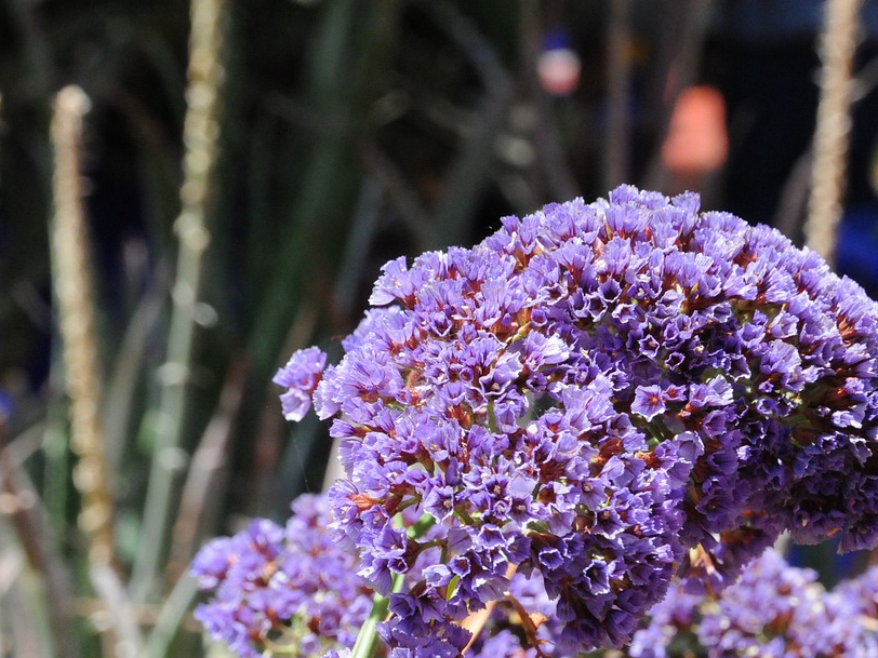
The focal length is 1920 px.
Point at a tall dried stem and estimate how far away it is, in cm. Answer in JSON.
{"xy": [80, 322], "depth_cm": 66.1}
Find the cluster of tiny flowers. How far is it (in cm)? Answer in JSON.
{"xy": [609, 414], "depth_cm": 41.4}
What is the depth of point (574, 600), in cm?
42.0
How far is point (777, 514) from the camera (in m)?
0.449
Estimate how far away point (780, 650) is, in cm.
49.3
